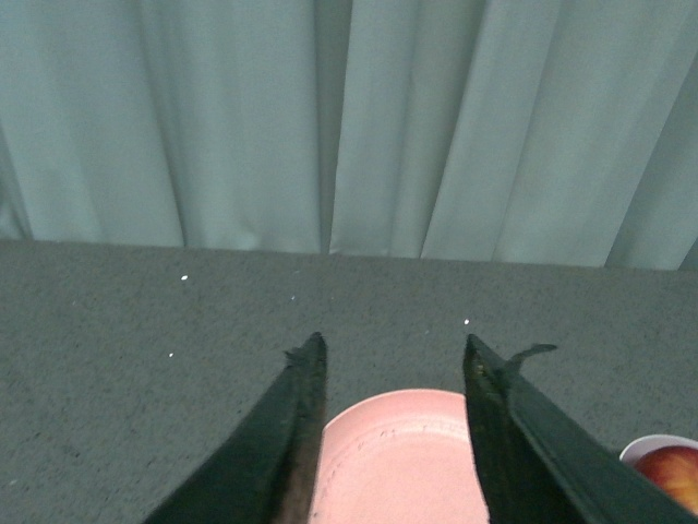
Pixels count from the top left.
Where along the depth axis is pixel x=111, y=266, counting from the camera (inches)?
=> 21.9
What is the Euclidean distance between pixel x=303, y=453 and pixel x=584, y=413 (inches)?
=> 16.9
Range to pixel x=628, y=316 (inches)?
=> 21.4
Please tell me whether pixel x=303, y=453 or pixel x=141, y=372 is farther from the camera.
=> pixel x=141, y=372
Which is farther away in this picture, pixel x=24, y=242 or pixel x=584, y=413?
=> pixel x=24, y=242
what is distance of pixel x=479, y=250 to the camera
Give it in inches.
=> 23.8
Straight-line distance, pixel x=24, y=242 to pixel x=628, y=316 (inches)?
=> 31.6
